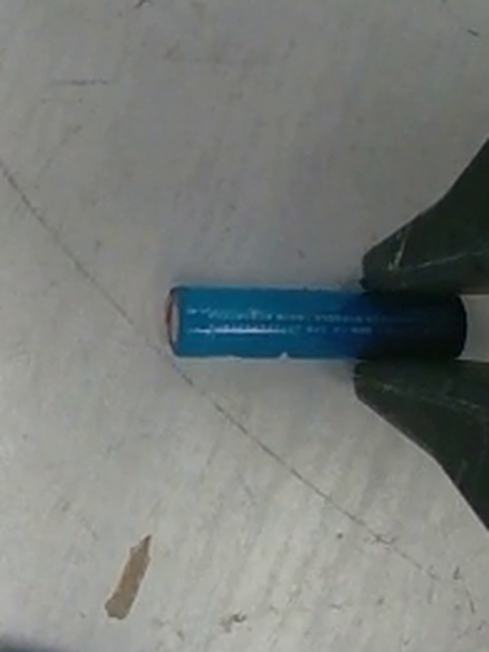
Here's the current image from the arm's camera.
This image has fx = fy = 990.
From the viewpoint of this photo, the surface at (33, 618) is 142 mm away.
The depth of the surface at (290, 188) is 148 mm.
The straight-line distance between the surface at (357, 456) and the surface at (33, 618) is 53 mm.
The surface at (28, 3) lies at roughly 139 mm from the camera.
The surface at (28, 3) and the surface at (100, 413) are 59 mm apart.
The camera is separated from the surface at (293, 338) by 141 mm.
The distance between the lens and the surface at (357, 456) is 152 mm.
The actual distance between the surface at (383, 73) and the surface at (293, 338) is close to 44 mm.
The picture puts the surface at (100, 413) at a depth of 143 mm.
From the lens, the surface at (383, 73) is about 150 mm away.
